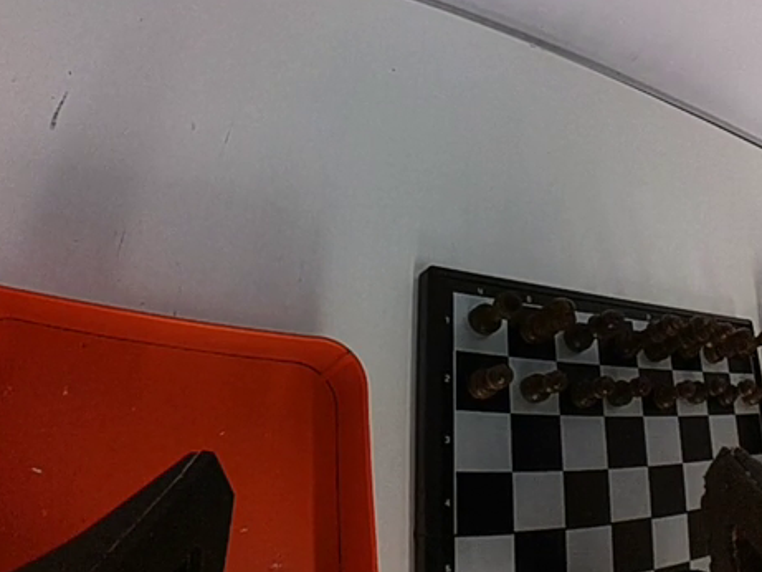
What lateral offset do the fingertips have to make up to be aligned with the orange tray at (78, 399), in cm? left: 17.4 cm
How far should you strafe to line up with the board at (552, 503), in cm? right: 4.6 cm
Depth of the orange tray at (78, 399) from the viewer, in cm? 20.2 cm
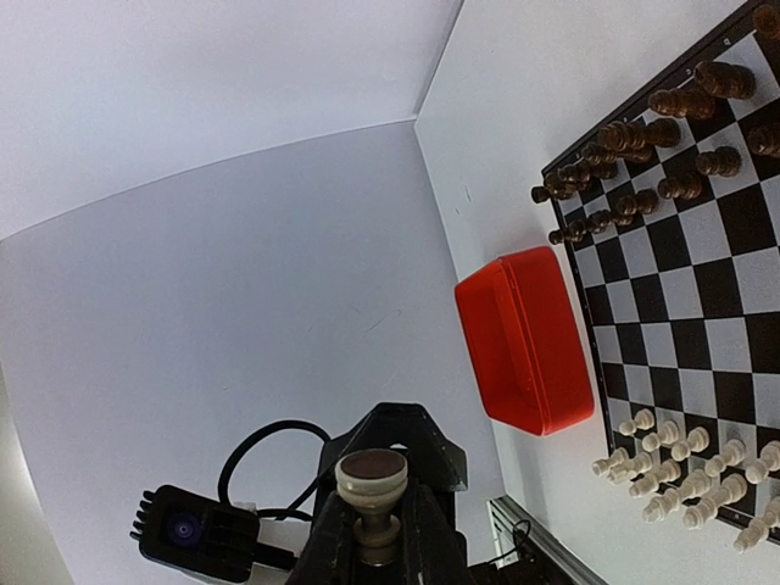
What lateral offset do the fingertips have to make up to be aligned with the board at (678, 287), in cm? right: 18.5 cm
How far should you strafe to line up with the white pawn at (713, 466), in cm? right: 19.0 cm
Depth of the white pawn at (713, 466) from the viewer, in cm? 17.2 cm
